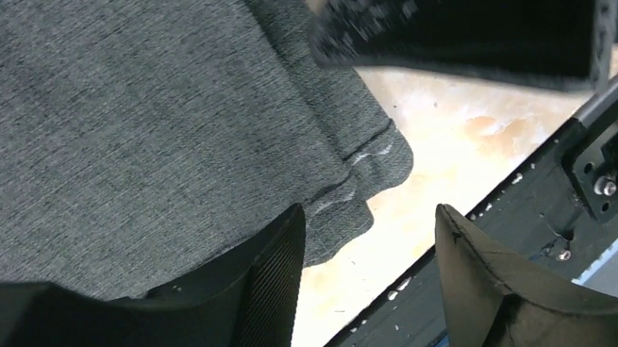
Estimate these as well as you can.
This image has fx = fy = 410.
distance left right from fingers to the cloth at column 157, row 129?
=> left 8.1cm
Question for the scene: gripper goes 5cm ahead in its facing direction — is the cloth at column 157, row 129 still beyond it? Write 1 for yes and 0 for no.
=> 0
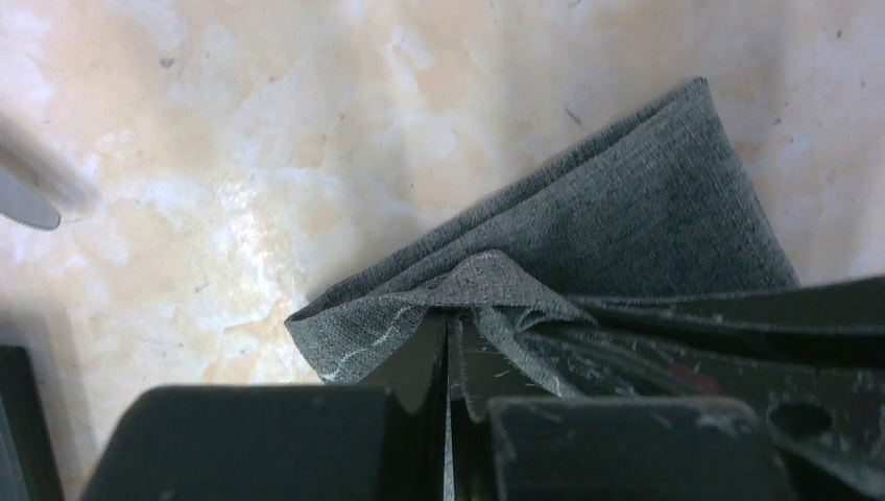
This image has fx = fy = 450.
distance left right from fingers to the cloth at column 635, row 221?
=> right 5.9cm
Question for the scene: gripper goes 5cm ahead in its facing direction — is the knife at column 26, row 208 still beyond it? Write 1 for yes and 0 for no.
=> 0
